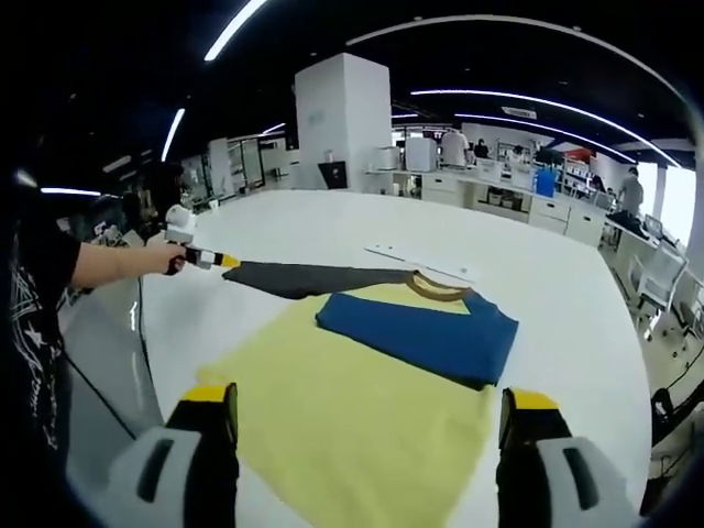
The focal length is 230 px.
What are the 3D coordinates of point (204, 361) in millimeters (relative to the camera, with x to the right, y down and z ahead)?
(-259, 129, 291)

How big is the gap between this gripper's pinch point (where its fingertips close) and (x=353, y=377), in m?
0.165

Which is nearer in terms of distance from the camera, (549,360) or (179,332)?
(549,360)

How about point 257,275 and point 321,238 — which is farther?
point 321,238

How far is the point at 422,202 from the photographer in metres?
1.040

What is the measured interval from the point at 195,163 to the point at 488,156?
8026 mm

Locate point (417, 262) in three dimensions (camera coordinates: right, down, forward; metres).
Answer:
(0.123, -0.044, 0.531)

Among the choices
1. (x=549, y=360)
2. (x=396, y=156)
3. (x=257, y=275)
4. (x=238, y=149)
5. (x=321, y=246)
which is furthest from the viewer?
(x=238, y=149)

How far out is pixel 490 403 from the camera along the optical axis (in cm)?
21.7

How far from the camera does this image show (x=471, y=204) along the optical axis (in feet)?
8.488

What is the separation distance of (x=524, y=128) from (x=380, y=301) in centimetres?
726.8

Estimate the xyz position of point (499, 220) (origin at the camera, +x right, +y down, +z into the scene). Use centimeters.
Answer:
(56.0, -25.1, 81.8)

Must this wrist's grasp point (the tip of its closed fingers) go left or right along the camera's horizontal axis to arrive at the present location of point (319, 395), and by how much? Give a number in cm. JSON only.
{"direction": "left", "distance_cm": 6.6}

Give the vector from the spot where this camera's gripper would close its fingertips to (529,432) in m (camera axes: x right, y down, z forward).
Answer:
(0.049, 0.000, -0.073)

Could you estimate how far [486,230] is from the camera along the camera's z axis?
28.11 inches

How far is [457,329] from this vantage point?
1.087 ft

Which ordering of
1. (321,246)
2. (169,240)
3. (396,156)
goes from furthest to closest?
1. (396,156)
2. (321,246)
3. (169,240)

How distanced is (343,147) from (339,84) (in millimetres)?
934

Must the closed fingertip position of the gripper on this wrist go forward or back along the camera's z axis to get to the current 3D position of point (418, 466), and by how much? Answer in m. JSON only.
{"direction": "forward", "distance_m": 0.043}

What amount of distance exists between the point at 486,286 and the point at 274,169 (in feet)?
22.881

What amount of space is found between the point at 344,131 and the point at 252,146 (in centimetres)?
446.7

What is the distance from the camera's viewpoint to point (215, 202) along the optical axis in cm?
136.2

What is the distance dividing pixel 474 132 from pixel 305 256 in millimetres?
7180

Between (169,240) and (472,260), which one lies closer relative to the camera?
(169,240)

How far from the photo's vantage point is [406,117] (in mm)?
5583

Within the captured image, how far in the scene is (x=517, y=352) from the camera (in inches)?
11.00

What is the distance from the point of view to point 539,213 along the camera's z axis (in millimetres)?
1639
